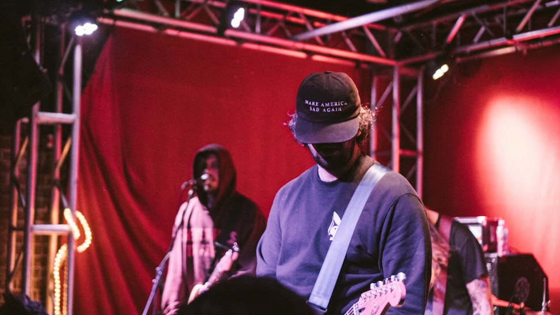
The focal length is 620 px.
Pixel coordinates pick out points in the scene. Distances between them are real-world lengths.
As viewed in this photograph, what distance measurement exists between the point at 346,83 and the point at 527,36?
5.91 meters

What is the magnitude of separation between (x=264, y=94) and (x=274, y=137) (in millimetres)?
625

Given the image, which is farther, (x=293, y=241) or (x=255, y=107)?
(x=255, y=107)

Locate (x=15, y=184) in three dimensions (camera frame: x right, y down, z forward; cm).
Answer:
(-273, 28, 639)

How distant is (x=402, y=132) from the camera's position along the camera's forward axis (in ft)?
33.4

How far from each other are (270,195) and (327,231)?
6.18m

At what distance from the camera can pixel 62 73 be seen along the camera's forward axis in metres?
6.65

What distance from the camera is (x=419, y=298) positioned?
7.50ft

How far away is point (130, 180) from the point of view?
7.44 m

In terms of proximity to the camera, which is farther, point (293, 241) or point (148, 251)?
point (148, 251)

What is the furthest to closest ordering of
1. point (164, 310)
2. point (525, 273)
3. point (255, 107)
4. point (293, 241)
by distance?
point (255, 107)
point (525, 273)
point (164, 310)
point (293, 241)

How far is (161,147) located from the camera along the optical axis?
776 centimetres

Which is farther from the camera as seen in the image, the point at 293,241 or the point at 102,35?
the point at 102,35

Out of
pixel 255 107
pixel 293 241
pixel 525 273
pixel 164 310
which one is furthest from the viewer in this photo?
pixel 255 107

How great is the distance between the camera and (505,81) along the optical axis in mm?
8911

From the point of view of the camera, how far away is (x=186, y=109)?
314 inches

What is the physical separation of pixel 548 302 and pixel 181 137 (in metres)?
4.62

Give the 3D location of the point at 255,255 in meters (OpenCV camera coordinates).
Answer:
(-0.22, 0.88, 5.55)

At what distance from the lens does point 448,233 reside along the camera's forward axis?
5.16 metres

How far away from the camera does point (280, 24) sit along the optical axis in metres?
8.41

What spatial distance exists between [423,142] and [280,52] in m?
2.96

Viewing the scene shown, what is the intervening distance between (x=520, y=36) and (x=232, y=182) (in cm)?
415

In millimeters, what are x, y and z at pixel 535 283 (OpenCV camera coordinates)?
(2949, 1455, 7164)
